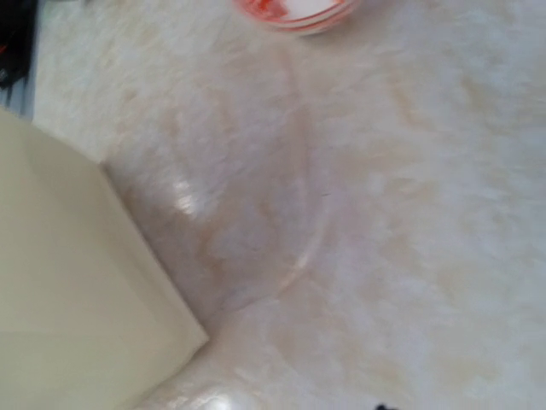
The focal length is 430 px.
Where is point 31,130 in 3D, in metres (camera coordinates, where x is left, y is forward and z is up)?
(0.189, 0.317, 0.060)

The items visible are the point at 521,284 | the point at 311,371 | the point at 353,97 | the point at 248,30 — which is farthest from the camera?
the point at 248,30

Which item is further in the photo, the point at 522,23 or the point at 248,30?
the point at 248,30

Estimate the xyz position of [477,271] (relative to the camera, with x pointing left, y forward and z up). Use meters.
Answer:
(-0.137, 0.268, -0.043)

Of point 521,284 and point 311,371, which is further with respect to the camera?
point 311,371

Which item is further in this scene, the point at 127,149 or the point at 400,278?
the point at 127,149

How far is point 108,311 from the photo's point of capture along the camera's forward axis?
235mm

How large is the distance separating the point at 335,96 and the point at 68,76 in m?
0.316

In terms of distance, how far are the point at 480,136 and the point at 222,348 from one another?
243mm

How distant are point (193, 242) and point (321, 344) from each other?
130 millimetres

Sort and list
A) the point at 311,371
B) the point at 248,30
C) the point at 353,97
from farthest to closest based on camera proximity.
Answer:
the point at 248,30 → the point at 353,97 → the point at 311,371

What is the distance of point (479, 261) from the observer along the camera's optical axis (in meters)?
0.269

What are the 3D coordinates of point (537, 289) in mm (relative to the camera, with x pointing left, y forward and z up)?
(-173, 252, -54)

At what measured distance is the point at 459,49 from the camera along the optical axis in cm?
31.4

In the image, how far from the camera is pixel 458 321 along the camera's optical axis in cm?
26.4

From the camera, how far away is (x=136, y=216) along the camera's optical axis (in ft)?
1.222

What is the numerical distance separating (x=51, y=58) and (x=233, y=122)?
0.951 feet

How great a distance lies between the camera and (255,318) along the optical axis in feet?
1.020

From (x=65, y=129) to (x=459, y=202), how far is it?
391mm

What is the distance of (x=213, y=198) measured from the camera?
13.83 inches

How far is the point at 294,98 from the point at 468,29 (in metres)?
0.153

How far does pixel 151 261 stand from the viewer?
1.116ft

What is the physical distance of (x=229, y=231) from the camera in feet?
1.107
